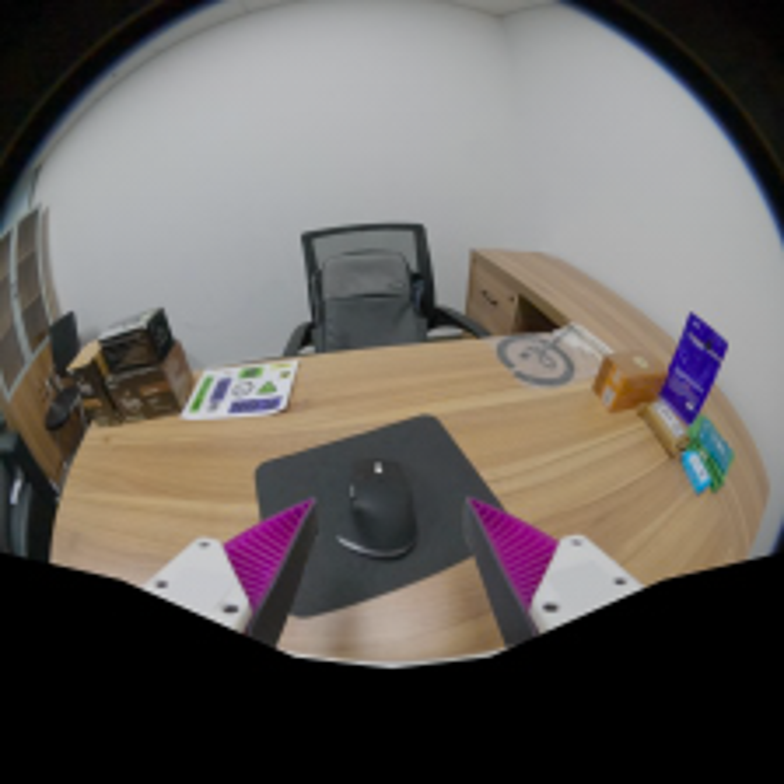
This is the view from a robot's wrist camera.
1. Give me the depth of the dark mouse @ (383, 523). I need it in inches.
Somewhere near 10.7 inches.
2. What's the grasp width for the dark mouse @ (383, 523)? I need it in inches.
That'd be about 2.3 inches.
